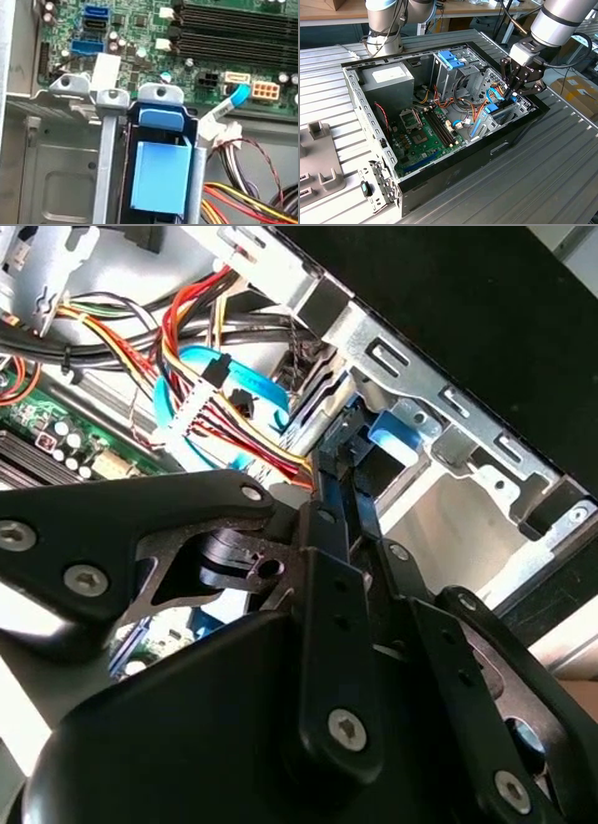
Camera-to-disk @ (160, 181) range? [centimeters] Number only.
16.0

Depth reading at the spot at pixel (207, 49)? [centimeters] Number only.
30.3

Estimate how far from the lens the spot at pixel (39, 76) is. [centimeters] Number only.
30.2

How far from the camera would you say the spot at pixel (248, 81) is? [centimeters] Number only.
30.2

Check whether the distance from the camera to the spot at pixel (26, 43) is below 60 centimetres.
Yes.

How far into the scene is the spot at pixel (292, 71), counting from the camera? [centimeters] Number only.
30.8

Range to the spot at pixel (124, 81)? [centimeters] Number only.
30.3

